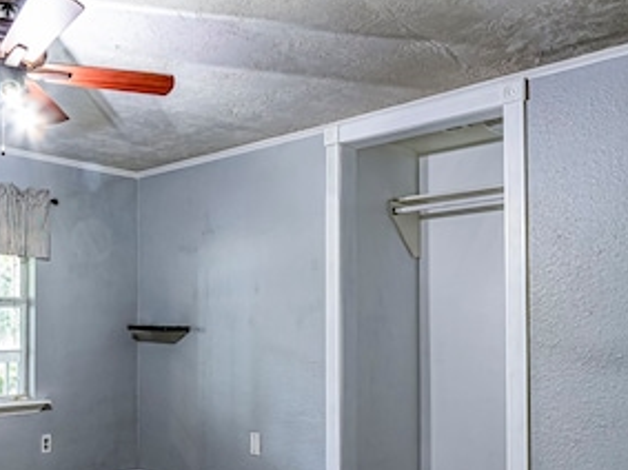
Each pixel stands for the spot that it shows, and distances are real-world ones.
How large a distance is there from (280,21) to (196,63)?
528mm

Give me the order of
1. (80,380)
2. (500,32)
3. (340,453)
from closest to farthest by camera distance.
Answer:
1. (500,32)
2. (340,453)
3. (80,380)

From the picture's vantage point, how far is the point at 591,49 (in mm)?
3144

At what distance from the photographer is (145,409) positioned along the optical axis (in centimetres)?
484

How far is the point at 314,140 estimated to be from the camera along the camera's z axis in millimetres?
4139

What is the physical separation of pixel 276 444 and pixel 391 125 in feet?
6.50

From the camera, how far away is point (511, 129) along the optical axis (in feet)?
11.1

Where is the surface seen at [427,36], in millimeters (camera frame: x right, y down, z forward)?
(415, -767, 2882)

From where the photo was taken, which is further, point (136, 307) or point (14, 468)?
point (136, 307)

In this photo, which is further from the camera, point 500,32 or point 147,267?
point 147,267

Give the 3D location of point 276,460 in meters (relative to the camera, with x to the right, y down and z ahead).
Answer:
(-0.24, 1.39, 4.08)

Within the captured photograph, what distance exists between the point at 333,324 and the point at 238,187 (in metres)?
1.17

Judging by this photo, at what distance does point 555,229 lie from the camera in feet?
10.6

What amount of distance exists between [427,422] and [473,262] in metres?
1.11

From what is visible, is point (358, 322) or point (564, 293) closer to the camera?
point (564, 293)

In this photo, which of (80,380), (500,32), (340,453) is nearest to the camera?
(500,32)

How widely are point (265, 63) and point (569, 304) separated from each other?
168 centimetres

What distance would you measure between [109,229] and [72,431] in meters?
1.50

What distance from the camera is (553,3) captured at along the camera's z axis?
2665 mm

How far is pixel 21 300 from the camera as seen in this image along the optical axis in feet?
14.1

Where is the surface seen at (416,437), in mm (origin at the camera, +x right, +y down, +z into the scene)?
(660, 1372, 4647)

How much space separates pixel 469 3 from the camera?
2.61 m

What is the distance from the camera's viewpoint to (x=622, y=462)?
117 inches
